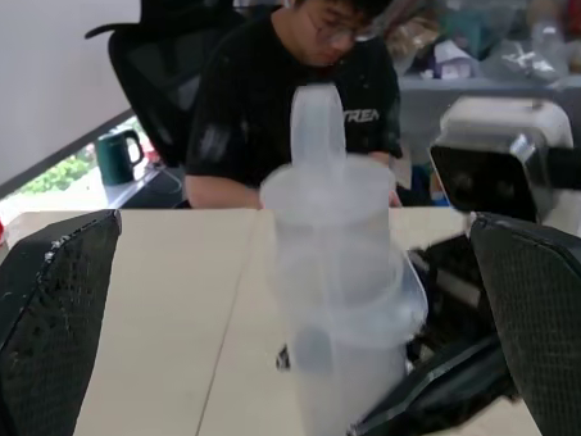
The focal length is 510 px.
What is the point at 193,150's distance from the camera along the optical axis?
3.170 feet

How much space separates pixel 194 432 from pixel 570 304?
0.379 meters

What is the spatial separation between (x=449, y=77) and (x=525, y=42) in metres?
0.232

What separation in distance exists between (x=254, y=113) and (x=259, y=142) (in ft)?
0.201

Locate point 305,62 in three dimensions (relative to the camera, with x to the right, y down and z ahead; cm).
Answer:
(2.8, -29.1, 93.5)

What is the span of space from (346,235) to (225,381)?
337 mm

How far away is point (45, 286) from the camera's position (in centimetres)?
6.8

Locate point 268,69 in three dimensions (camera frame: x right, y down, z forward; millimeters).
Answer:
(-41, -278, 934)

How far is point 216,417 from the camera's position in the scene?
0.415m

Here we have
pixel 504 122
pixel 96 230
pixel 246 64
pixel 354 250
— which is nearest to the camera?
pixel 96 230

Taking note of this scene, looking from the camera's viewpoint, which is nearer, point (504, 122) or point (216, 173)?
point (504, 122)

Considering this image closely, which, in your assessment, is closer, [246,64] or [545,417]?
[545,417]

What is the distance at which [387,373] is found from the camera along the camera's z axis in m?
0.161

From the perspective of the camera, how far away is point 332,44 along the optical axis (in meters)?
0.864

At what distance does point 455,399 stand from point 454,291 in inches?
2.28

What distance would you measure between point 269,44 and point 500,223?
0.891 meters

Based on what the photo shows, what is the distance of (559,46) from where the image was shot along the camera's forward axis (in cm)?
147.0

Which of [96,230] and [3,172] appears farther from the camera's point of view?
[3,172]

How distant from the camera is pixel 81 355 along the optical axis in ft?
0.255

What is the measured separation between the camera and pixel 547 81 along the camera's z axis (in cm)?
144.2

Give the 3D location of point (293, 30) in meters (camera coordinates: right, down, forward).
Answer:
(0.005, -0.333, 0.881)

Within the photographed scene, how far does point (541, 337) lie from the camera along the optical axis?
0.084m

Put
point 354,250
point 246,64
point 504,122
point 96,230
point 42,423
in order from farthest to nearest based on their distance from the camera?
point 246,64 → point 504,122 → point 354,250 → point 96,230 → point 42,423
